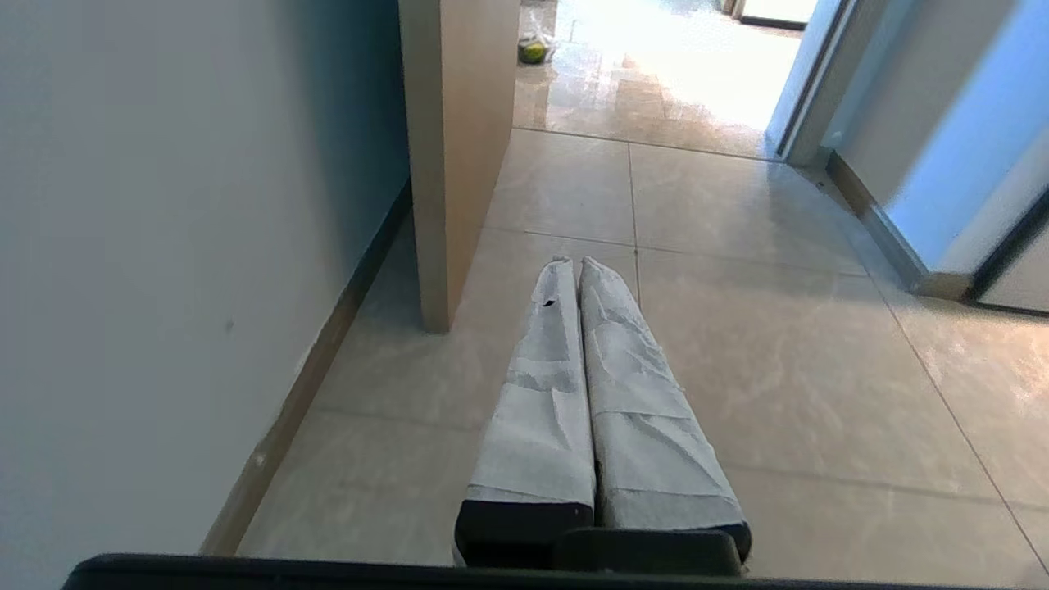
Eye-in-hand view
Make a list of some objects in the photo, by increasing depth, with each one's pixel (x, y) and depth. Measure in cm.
wooden door: [459, 56], 83.1 cm
clear plastic bag: [536, 46], 229.4 cm
green fruit: [534, 52], 230.5 cm

